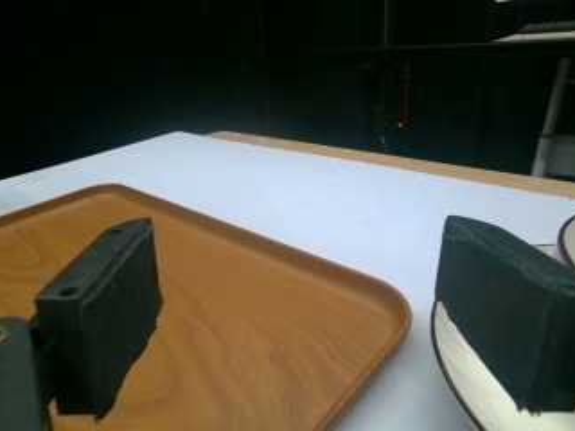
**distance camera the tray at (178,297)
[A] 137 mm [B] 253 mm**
B

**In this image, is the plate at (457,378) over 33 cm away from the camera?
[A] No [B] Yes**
A

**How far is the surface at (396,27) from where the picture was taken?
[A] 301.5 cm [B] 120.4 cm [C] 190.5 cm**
C

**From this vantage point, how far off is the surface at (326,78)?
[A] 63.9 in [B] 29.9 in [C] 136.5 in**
A

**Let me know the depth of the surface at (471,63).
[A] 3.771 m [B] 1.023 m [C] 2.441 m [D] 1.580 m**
D

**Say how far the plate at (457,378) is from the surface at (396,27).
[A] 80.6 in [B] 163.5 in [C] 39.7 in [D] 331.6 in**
A

